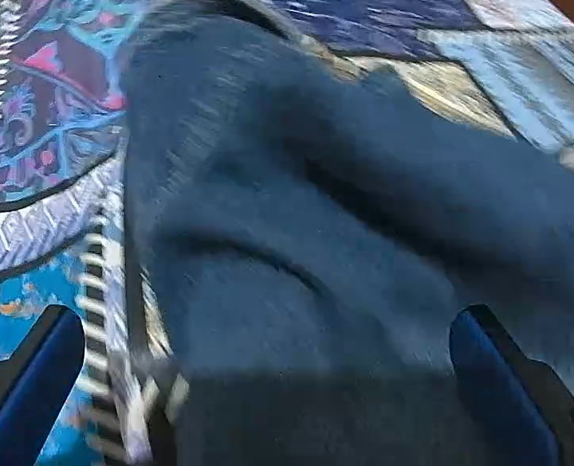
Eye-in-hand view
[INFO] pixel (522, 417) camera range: 3.0 in.
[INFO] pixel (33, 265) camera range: 8.1 in.
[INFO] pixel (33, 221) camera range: 8.7 in.
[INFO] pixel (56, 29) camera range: 10.5 in.
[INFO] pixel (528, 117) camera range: 11.2 in.
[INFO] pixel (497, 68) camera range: 12.4 in.
